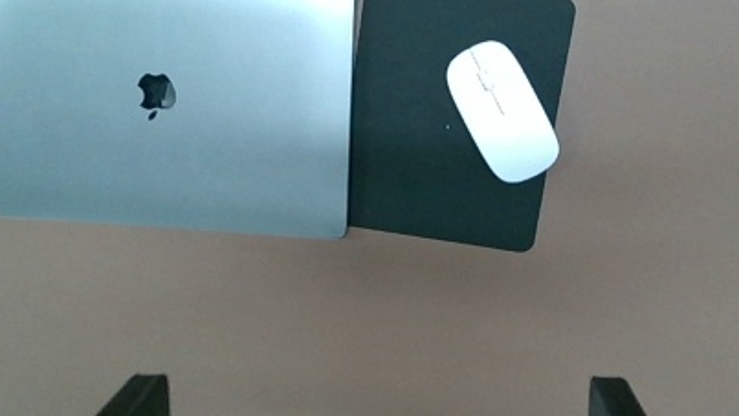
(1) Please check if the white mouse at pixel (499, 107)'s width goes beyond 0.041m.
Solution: yes
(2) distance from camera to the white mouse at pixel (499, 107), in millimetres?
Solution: 531mm
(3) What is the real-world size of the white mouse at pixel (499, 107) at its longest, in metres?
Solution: 0.110m
